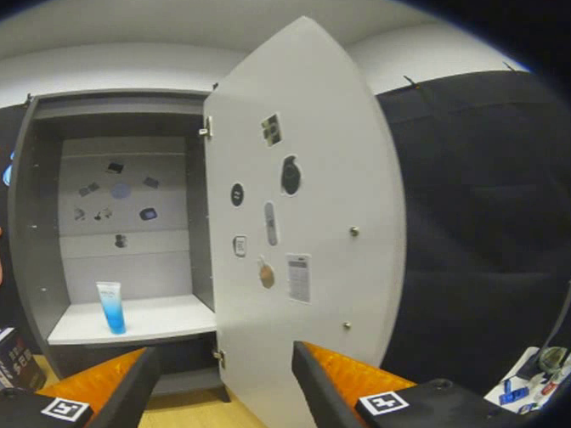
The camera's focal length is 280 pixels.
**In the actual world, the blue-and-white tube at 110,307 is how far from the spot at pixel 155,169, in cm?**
around 49.5 cm

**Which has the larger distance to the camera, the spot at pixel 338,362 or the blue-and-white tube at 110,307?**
the blue-and-white tube at 110,307

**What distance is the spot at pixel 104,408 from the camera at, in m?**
around 0.061 m

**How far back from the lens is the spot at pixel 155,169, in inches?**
around 30.1 in

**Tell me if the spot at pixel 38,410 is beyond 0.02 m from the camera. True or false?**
true

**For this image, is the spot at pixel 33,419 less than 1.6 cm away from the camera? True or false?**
false

